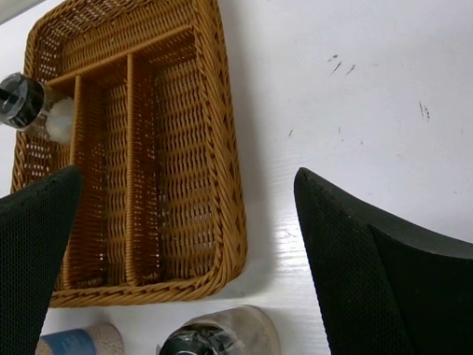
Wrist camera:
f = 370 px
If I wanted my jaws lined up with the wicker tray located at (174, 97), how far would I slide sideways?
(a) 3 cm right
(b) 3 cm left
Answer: b
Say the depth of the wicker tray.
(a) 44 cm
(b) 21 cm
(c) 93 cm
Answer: a
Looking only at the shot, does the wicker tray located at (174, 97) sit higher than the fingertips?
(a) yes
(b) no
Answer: a
